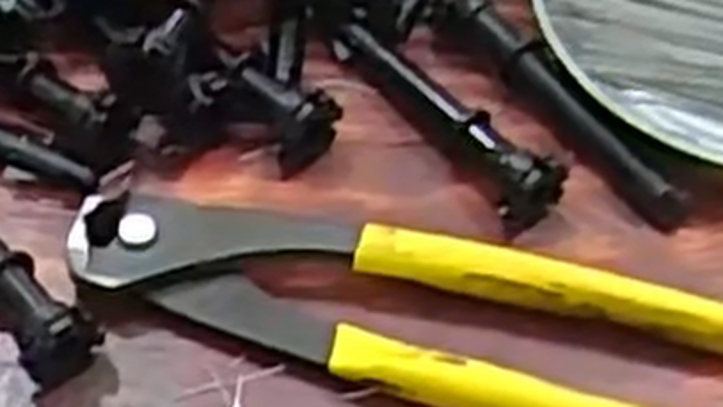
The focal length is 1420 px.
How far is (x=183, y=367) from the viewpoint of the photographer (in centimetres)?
35.8

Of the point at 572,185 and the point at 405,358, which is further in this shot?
the point at 572,185

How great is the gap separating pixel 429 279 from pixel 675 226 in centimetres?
7.3

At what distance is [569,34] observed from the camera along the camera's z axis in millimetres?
424

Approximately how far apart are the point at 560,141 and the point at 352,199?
0.063 m

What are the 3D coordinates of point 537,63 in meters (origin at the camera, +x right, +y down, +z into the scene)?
(0.050, -0.040, 0.405)

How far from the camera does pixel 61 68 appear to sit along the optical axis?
402 millimetres

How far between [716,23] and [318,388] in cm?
17.1

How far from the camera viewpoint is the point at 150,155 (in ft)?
1.307

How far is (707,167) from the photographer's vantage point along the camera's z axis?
0.403 meters

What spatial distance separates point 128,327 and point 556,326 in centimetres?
11.1

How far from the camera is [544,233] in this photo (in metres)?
0.392

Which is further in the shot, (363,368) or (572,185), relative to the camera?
(572,185)

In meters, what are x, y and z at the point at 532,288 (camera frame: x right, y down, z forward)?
(0.044, 0.022, 0.365)

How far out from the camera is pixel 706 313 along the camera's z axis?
36.2 cm

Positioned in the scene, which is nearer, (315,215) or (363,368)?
(363,368)

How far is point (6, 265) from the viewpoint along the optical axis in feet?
1.174

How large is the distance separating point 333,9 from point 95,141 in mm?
84

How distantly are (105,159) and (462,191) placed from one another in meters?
0.098

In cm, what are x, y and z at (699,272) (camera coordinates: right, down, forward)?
(9.2, 1.9, 38.7)

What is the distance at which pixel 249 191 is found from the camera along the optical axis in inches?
15.46
